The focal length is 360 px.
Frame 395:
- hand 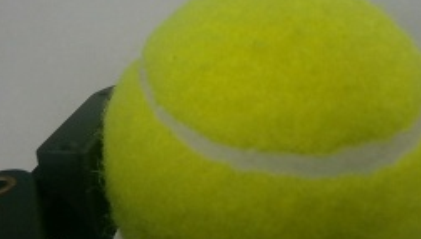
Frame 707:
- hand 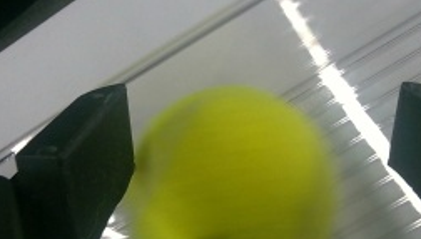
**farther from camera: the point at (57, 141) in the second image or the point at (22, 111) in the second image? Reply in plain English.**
The farther one is the point at (22, 111) in the second image.

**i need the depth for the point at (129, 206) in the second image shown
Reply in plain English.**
It's 181 mm away.

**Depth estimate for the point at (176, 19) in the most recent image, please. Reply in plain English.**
The point at (176, 19) in the most recent image sits about 208 mm away.

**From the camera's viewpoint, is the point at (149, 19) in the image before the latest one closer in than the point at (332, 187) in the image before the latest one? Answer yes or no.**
No

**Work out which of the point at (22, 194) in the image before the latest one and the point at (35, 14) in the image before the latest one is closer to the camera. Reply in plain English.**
The point at (22, 194) in the image before the latest one is closer.

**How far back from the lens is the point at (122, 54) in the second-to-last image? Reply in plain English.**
170 mm from the camera.

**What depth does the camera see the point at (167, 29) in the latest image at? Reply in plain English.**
Around 208 mm.

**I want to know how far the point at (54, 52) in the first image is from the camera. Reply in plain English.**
Somewhere near 184 mm.

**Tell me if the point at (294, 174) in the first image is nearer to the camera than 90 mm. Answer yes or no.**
Yes

